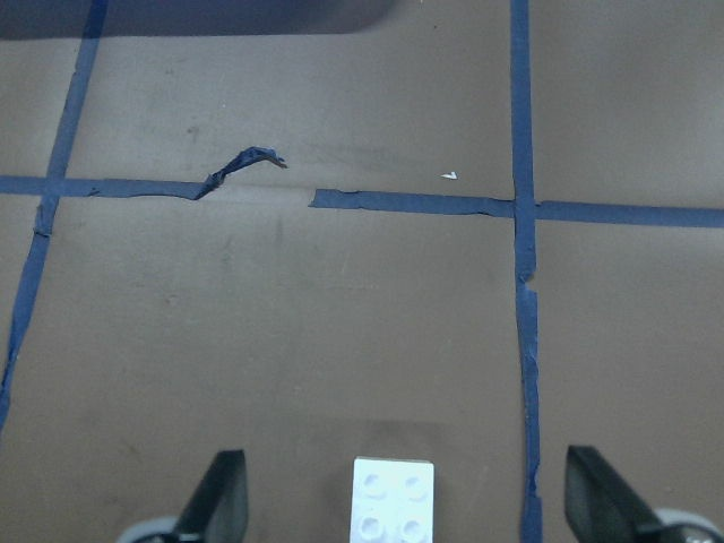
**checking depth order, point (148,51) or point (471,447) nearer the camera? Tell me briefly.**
Point (471,447) is nearer the lens.

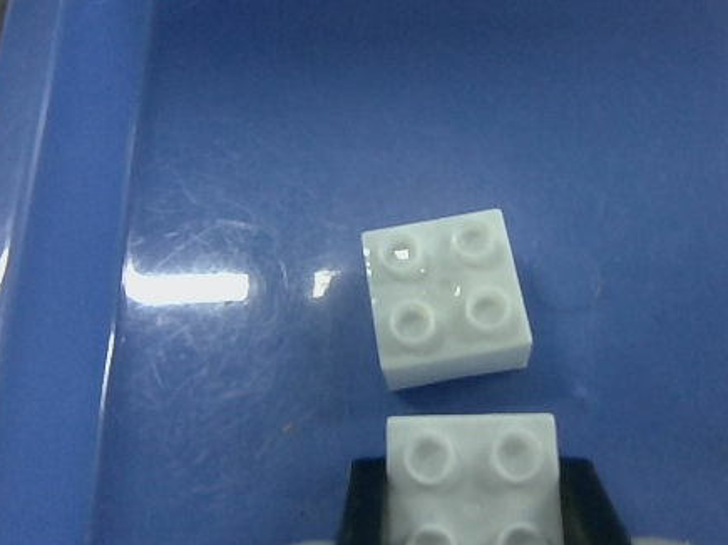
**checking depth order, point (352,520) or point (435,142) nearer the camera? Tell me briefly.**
Point (352,520) is nearer the lens.

